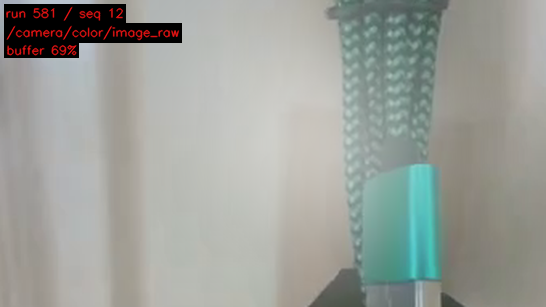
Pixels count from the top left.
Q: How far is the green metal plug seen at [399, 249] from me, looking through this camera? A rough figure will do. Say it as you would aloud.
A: Seven centimetres
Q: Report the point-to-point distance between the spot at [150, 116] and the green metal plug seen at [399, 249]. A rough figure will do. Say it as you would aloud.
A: Seven centimetres
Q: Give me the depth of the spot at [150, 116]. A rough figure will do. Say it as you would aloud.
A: Twelve centimetres
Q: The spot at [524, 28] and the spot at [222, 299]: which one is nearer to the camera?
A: The spot at [524, 28]
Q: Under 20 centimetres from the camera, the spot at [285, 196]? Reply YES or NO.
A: YES
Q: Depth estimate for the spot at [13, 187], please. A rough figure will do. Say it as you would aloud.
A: Fourteen centimetres
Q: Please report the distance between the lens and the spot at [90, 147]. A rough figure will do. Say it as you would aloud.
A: Thirteen centimetres
